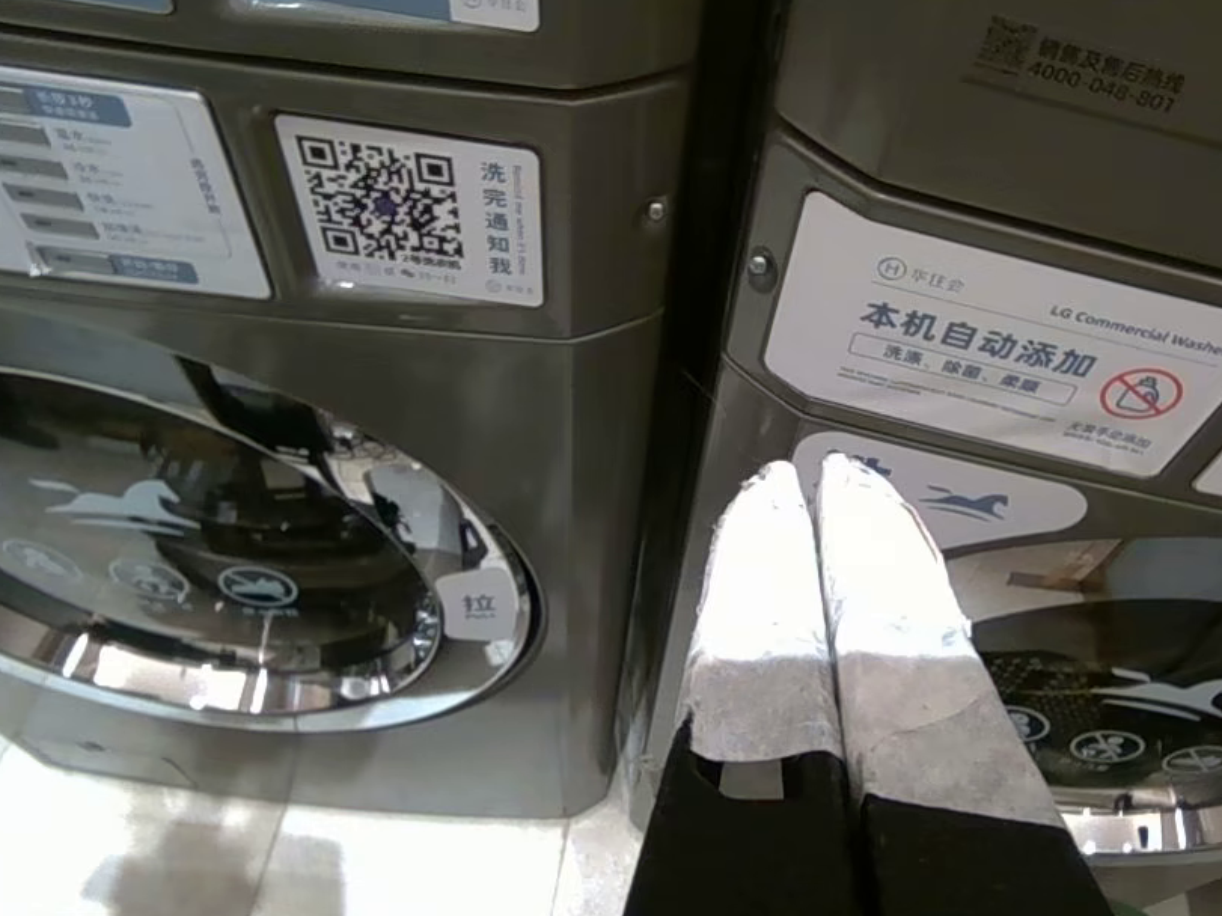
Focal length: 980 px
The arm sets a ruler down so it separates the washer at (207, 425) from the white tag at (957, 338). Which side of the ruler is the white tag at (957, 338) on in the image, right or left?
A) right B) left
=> A) right
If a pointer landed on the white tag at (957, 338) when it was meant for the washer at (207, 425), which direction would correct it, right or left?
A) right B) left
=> B) left
